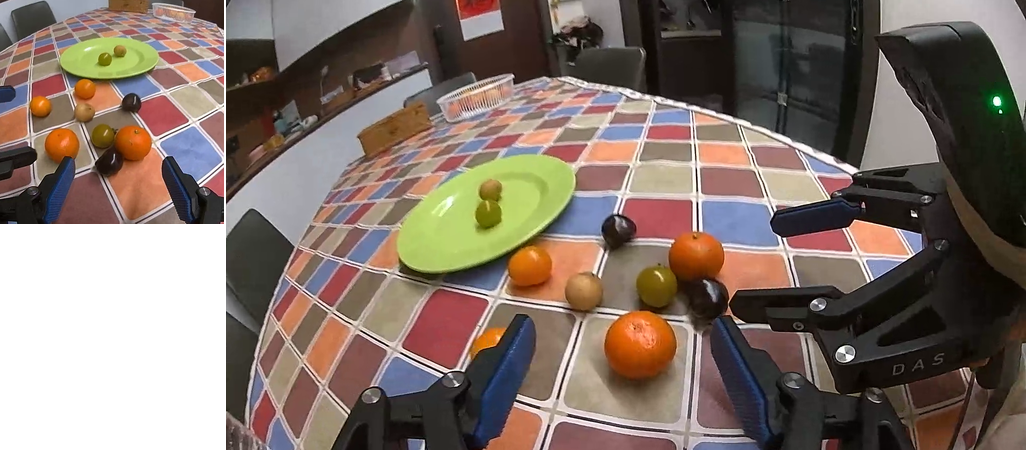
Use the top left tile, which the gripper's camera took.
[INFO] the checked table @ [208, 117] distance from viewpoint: 9.1 in
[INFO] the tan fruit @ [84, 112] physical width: 1.1 in
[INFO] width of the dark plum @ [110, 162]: 1.2 in
